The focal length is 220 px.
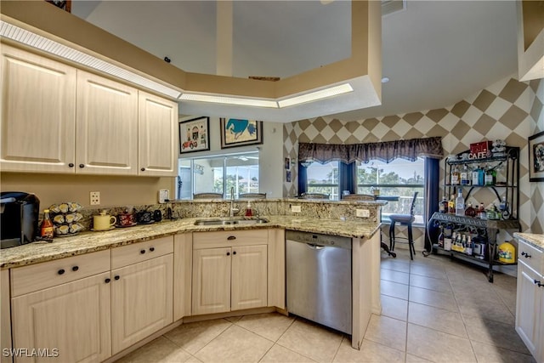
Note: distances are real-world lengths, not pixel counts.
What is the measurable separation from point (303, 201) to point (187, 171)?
173 inches

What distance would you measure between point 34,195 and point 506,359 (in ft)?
11.5

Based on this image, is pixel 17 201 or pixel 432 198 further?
pixel 432 198

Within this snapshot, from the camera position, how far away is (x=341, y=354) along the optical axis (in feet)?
5.44

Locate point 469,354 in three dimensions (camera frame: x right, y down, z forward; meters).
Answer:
(1.46, 1.28, 1.65)

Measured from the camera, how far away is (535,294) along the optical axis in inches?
58.8

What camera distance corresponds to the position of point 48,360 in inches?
49.2

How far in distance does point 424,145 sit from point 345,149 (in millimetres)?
1440

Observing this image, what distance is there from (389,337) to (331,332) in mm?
475

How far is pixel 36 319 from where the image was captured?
1.20m

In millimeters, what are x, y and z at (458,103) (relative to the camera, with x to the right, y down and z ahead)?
(3293, -1380, 3947)

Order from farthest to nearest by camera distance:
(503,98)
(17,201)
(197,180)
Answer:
(197,180)
(503,98)
(17,201)

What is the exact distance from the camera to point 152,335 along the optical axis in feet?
5.82

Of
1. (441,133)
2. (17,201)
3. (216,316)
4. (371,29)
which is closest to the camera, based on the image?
(17,201)

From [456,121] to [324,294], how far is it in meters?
4.06

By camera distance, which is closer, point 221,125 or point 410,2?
point 410,2

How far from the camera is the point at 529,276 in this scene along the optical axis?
1.58 metres

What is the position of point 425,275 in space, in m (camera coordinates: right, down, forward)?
(2.15, 1.31, 3.14)

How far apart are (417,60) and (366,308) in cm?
293

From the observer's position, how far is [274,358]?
1.62m

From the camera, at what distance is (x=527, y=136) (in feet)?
9.93

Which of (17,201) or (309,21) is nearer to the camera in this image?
(17,201)

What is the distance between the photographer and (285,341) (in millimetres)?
1795
